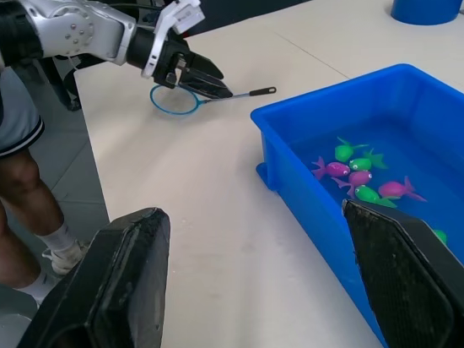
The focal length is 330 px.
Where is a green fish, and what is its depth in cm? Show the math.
Location: (369, 193)
Edges: (355, 190), (394, 203)
Size in pixels = sqrt((394 - 355)**2 + (203 - 190)**2) = 41 px
Actual size ~ 3.7 cm
Distance = focal length * actual size / size in pixels = 330 * 3.7 / 41 = 29.8 cm
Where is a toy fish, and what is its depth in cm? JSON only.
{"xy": [358, 178], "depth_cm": 32.3}
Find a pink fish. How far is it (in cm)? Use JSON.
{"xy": [391, 188], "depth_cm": 31.2}
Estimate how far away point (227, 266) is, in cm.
30.9
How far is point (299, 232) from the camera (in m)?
0.319
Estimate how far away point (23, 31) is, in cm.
32.0
